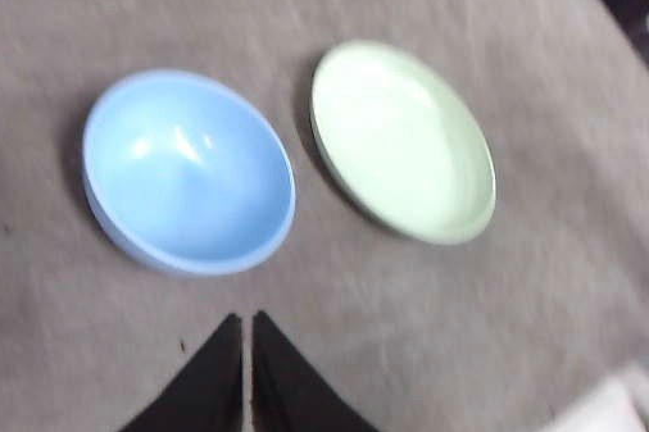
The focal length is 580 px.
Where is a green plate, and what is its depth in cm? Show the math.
Location: (399, 139)
Edge pixels: (321, 63), (484, 226)
Apparent size = sqrt((484 - 321)^2 + (226 - 63)^2) = 231 px
Physical size ≈ 20.0 cm
Distance from the camera = focal length * physical size / apparent size = 580 * 20.0 / 231 = 50.2 cm
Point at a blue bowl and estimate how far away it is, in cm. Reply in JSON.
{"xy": [191, 186], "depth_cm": 40.1}
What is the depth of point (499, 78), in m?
0.685
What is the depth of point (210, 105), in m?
0.400
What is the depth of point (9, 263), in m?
0.327
